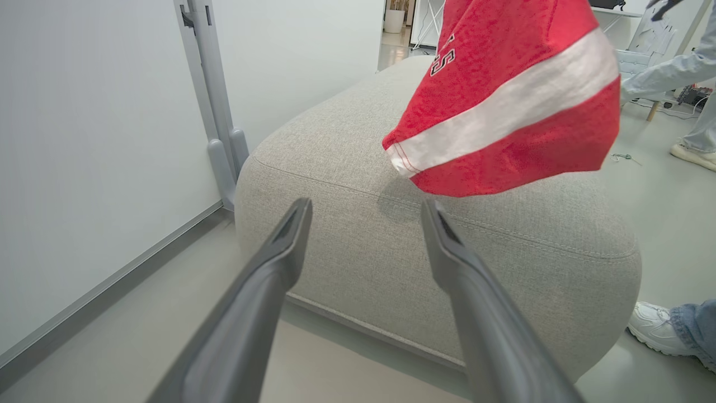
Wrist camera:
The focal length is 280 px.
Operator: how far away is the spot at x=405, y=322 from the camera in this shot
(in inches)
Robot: That's 15 in.
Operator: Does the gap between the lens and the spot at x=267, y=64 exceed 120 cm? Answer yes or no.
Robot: no
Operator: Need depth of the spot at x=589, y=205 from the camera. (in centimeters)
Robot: Estimated at 31 cm.
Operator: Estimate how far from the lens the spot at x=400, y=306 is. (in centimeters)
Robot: Approximately 36 cm.
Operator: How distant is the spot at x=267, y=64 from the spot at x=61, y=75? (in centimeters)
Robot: About 44 cm apart.
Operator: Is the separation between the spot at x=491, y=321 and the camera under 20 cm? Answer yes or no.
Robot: yes
